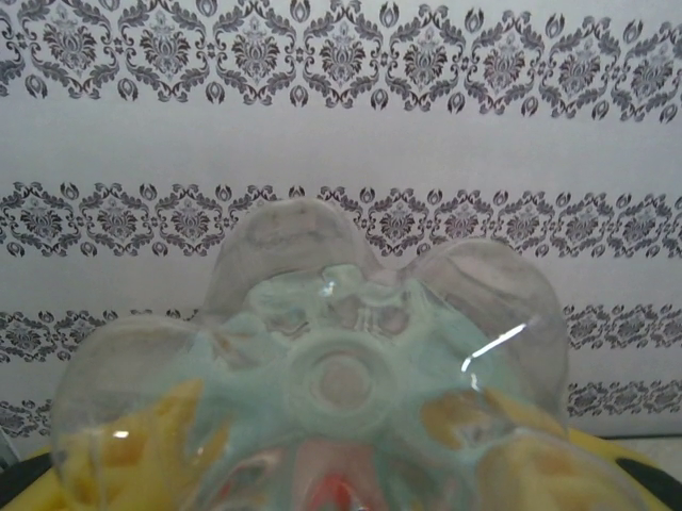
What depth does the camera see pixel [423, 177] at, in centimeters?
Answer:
35.1 cm
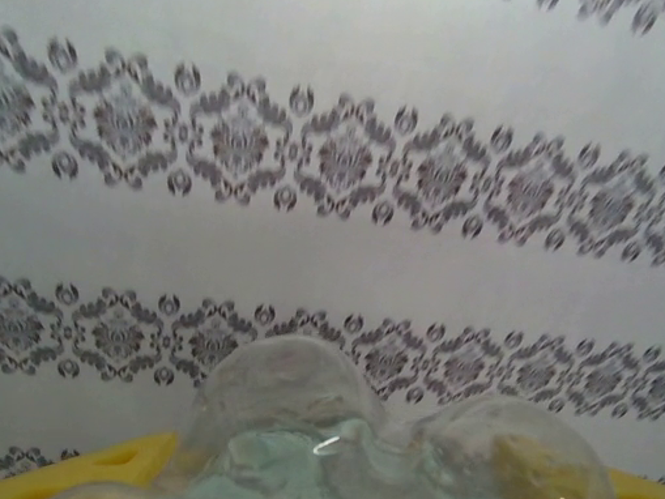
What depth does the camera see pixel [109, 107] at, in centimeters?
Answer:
26.9 cm
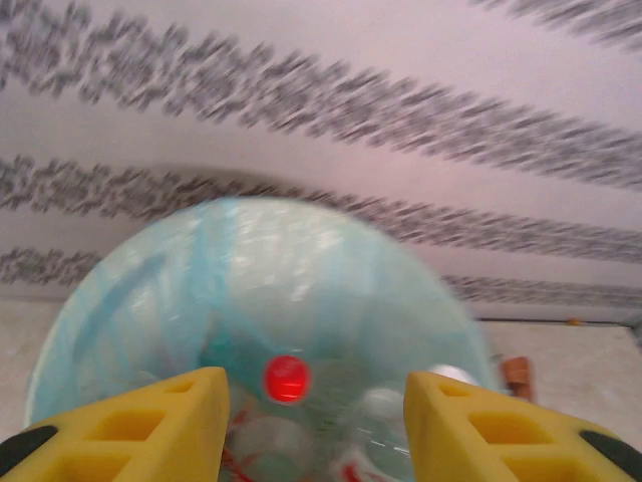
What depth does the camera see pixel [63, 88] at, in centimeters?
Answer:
28.9 cm
